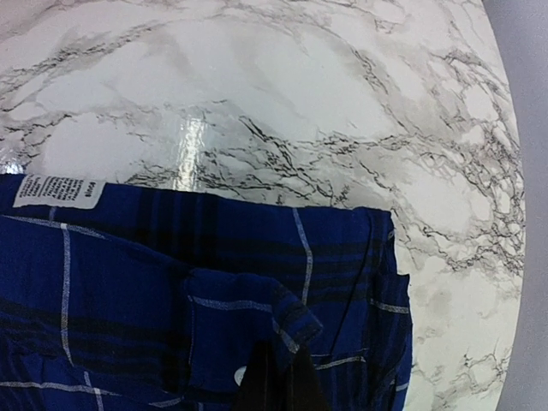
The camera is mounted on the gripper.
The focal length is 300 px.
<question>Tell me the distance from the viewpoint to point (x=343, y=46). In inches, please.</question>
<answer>roughly 7.5 inches</answer>
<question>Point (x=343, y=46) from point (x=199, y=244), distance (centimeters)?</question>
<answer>roughly 17.0 centimeters</answer>
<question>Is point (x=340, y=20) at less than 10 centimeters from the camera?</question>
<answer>no</answer>
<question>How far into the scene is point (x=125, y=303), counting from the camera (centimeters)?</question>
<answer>roughly 10.2 centimeters</answer>
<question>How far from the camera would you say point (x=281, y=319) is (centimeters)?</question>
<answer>roughly 8.5 centimeters</answer>
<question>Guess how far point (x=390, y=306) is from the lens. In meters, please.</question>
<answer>roughly 0.154 meters</answer>
